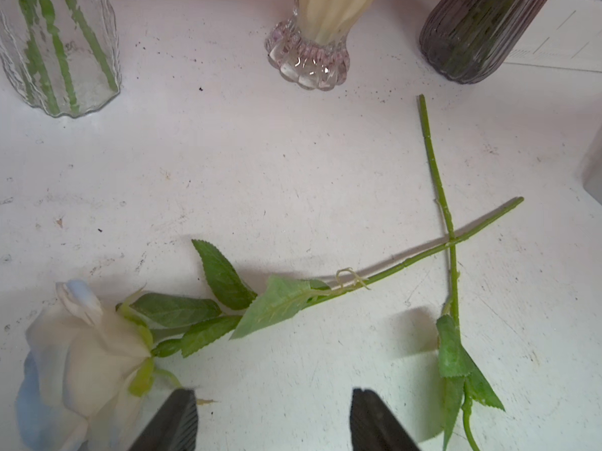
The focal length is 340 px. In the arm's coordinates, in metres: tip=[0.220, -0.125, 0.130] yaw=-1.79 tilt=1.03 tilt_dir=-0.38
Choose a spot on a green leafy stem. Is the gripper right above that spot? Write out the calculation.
Green leafy stem: at (278, 306)
Where the gripper would land: (218, 421)
Gap right in the picture ≈ 0.027 m
Gap up in the picture ≈ 0.055 m
Picture right, in the arm's axes = (cos(yaw), sin(yaw)) = (cos(-1.79), sin(-1.79)) = (-0.217, -0.976)
Picture up, in the arm's axes = (-sin(yaw), cos(yaw)) = (0.976, -0.217)
Move = gap right × picture right + gap up × picture up = 0.027 × (-0.217, -0.976) + 0.055 × (0.976, -0.217) = (0.048, -0.038) m
Target = tip + move = (0.220, -0.125) + (0.048, -0.038) = (0.268, -0.163) m
Length of the move = √(0.048² + (-0.038)²) = 0.061 m
Lined up (within 0.02 m)? 0.061 ≥ 0.02, so no
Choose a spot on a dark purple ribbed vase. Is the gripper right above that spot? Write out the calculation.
Dark purple ribbed vase: at (482, 20)
Where the gripper would land: (218, 421)
Gap right in the picture ≈ 0.252 m
Gap up in the picture ≈ 0.358 m
Picture right, in the arm's axes = (cos(yaw), sin(yaw)) = (cos(-1.79), sin(-1.79)) = (-0.217, -0.976)
Picture up, in the arm's axes = (-sin(yaw), cos(yaw)) = (0.976, -0.217)
Move = gap right × picture right + gap up × picture up = 0.252 × (-0.217, -0.976) + 0.358 × (0.976, -0.217) = (0.295, -0.324) m
Target = tip + move = (0.220, -0.125) + (0.295, -0.324) = (0.515, -0.449) m
Length of the move = √(0.295² + (-0.324)²) = 0.438 m
Lined up (within 0.02 m)? 0.438 ≥ 0.02, so no
